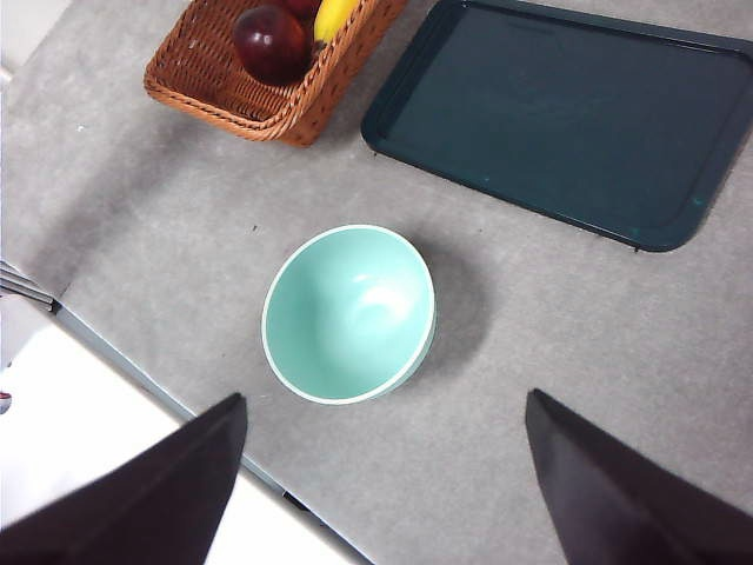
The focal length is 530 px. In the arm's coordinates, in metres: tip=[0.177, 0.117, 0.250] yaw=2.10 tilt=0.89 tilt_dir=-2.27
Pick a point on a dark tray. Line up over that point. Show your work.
Dark tray: at (605, 124)
Where the gripper would land: (531, 487)
Offset right in the image: about 0.079 m
Offset up in the image: about 0.238 m
Image right, in the arm's axes = (cos(yaw), sin(yaw)) = (cos(2.10), sin(2.10)) = (-0.505, 0.863)
Image up, in the arm's axes = (-sin(yaw), cos(yaw)) = (-0.863, -0.505)
Move = offset right * image right + offset up * image up = 0.079 * (-0.505, 0.863) + 0.238 * (-0.863, -0.505) = (-0.245, -0.052) m
Target = tip + move = (0.177, 0.117) + (-0.245, -0.052) = (-0.068, 0.065) m
Length of the move = sqrt((-0.245)^2 + (-0.052)^2) = 0.250 m
Lined up to begin with (within 0.02 m)? 0.250 >= 0.02, so no
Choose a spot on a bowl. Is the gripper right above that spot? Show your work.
Bowl: at (348, 314)
Where the gripper would land: (531, 487)
Offset right in the image: about -0.119 m
Offset up in the image: about 0.122 m
Image right, in the arm's axes = (cos(yaw), sin(yaw)) = (cos(2.10), sin(2.10)) = (-0.505, 0.863)
Image up, in the arm's axes = (-sin(yaw), cos(yaw)) = (-0.863, -0.505)
Move = offset right * image right + offset up * image up = -0.119 * (-0.505, 0.863) + 0.122 * (-0.863, -0.505) = (-0.045, -0.164) m
Target = tip + move = (0.177, 0.117) + (-0.045, -0.164) = (0.132, -0.047) m
Length of the move = sqrt((-0.045)^2 + (-0.164)^2) = 0.170 m
Lined up (within 0.02 m)? 0.170 >= 0.02, so no
